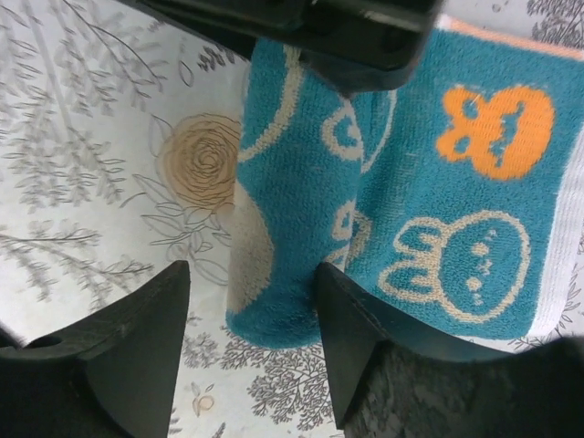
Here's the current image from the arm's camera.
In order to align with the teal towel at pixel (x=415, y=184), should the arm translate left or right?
right
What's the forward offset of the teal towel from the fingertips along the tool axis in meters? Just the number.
0.033
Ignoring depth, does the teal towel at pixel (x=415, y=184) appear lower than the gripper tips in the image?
no
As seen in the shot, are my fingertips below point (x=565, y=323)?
no
